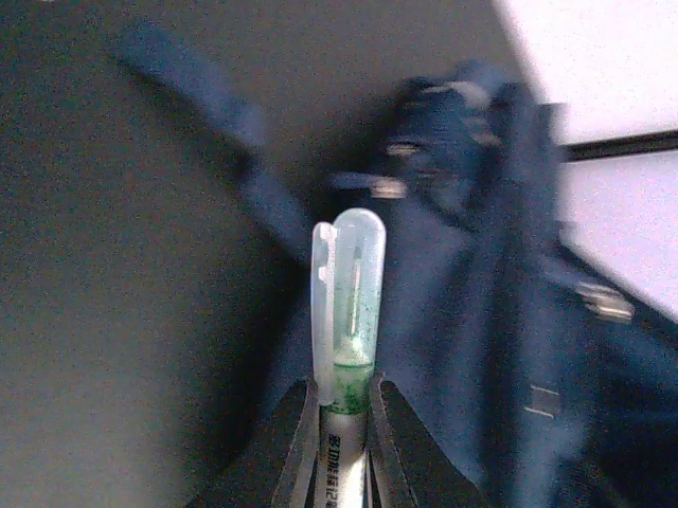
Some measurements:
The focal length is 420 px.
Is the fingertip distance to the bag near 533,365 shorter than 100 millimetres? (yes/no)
No.
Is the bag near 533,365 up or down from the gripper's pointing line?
Down.
